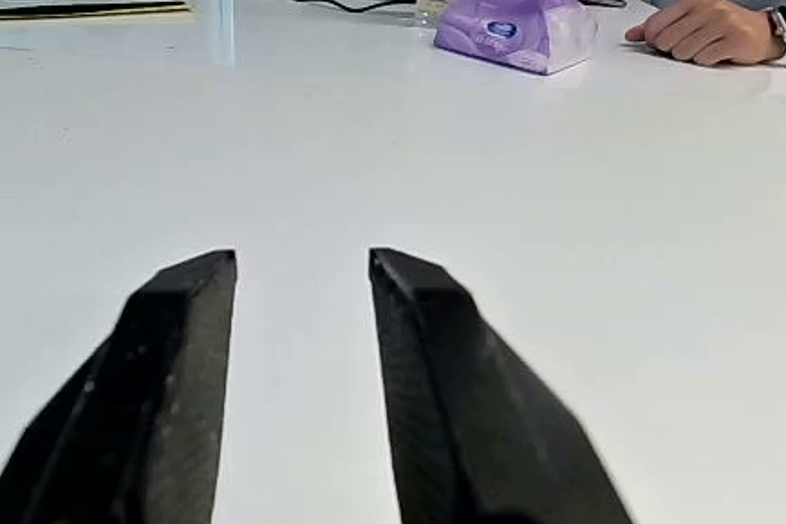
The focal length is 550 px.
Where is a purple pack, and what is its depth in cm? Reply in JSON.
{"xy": [515, 18], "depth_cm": 49.9}
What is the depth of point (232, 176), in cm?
30.7
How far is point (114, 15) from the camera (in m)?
0.57
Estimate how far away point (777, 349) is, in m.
0.22
